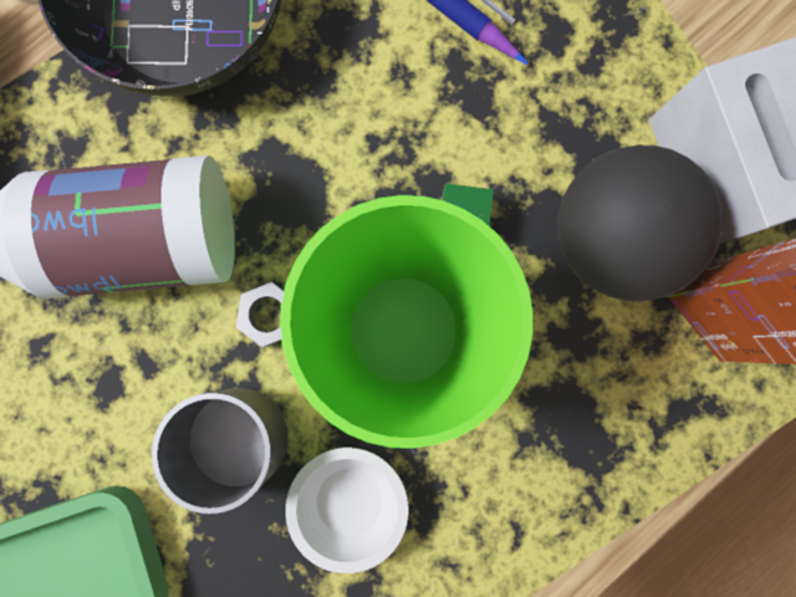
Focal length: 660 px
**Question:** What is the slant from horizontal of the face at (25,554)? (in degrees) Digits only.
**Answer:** 0

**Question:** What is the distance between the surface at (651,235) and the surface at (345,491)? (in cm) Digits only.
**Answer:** 17

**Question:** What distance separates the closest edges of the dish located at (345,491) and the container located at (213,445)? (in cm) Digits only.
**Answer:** 1

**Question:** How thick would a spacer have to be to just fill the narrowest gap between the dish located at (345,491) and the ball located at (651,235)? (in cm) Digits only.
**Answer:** 12

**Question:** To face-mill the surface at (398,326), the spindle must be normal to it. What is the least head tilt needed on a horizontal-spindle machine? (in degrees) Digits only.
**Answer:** 90

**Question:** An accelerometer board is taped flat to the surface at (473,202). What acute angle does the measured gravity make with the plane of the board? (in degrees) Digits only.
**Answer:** 90

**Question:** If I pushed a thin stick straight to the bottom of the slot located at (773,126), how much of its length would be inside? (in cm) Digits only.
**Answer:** 1

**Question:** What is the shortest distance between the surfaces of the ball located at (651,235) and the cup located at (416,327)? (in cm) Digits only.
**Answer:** 4

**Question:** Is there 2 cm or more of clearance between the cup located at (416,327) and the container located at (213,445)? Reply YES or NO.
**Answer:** YES

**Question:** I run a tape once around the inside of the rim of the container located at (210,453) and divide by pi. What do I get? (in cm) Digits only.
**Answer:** 4

